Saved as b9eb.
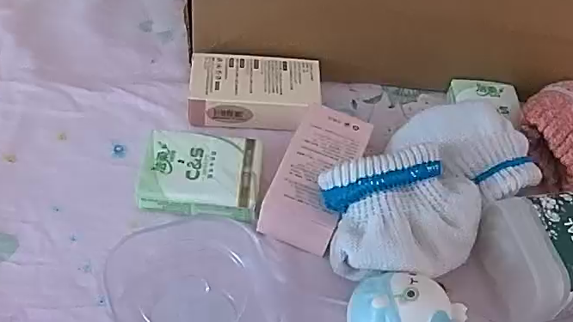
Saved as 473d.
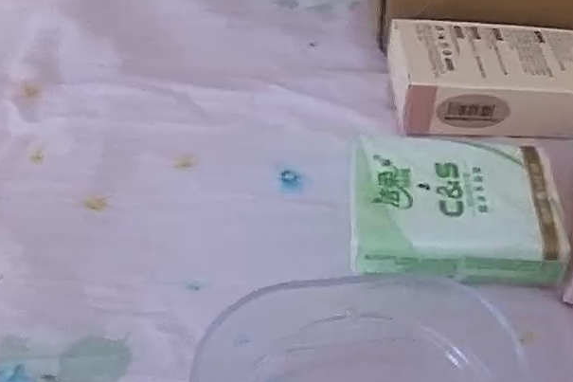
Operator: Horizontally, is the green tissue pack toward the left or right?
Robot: right
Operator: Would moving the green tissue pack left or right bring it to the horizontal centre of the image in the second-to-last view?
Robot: right
